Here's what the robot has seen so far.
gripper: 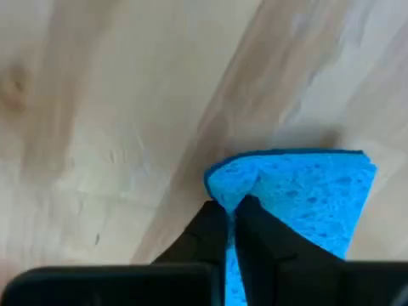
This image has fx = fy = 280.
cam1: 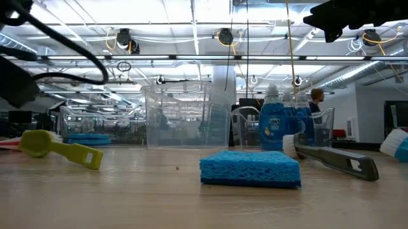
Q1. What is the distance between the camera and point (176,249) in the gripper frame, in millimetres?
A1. 64 millimetres

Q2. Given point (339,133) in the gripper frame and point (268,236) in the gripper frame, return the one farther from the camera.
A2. point (339,133) in the gripper frame

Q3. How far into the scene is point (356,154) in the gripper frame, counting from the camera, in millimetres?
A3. 97 millimetres

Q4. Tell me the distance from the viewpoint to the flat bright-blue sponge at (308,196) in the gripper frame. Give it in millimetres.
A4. 102 millimetres

